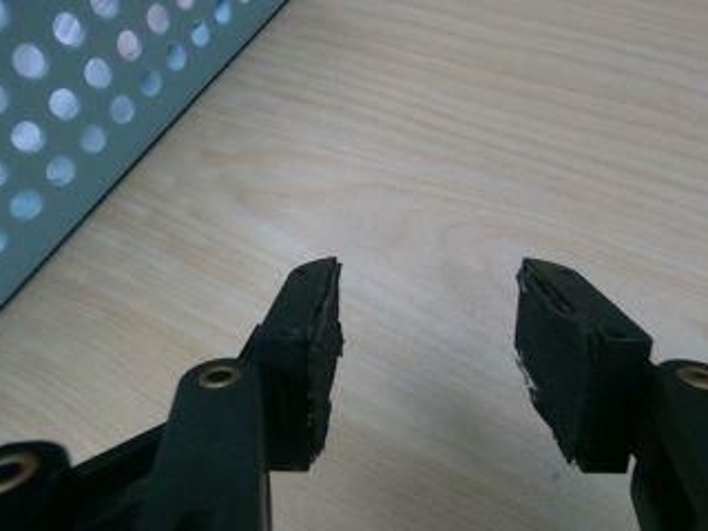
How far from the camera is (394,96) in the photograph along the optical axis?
0.639 ft

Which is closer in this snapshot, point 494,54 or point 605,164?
point 605,164

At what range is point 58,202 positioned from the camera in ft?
0.54

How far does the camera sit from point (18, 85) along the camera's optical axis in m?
0.14

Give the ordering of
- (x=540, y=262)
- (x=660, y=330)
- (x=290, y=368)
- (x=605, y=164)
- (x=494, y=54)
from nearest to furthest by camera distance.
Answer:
(x=290, y=368) < (x=540, y=262) < (x=660, y=330) < (x=605, y=164) < (x=494, y=54)

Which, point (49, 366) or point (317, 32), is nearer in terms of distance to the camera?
point (49, 366)

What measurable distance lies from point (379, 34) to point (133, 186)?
4.84 inches

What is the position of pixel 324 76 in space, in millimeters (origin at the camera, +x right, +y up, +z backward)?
(-12, 80, -205)

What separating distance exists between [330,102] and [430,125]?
42mm

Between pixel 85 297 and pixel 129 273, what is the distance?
0.01 m

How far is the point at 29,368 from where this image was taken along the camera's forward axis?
0.15 meters

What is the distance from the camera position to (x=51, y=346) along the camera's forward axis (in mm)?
157

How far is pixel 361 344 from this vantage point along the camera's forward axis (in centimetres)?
14.6

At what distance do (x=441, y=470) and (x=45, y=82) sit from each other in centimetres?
15.7

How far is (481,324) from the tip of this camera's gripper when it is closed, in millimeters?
41

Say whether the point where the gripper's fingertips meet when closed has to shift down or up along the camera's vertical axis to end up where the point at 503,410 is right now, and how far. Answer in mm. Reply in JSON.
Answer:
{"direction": "down", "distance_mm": 34}

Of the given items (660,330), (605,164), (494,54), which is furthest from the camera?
(494,54)

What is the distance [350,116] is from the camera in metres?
0.19

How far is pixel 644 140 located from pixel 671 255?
0.05m

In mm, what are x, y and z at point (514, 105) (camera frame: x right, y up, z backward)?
(64, 64, -186)

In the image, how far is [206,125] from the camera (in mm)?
197

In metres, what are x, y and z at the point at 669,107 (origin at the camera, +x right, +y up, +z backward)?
(0.122, 0.061, -0.177)

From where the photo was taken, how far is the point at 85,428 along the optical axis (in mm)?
143

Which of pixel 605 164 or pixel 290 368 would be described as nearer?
pixel 290 368

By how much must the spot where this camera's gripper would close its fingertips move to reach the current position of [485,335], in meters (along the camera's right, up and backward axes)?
(0.023, -0.015, -0.031)

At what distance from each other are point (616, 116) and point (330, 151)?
0.11 metres

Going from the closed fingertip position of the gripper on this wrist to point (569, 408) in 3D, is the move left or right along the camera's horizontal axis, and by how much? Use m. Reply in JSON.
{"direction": "right", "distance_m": 0.017}
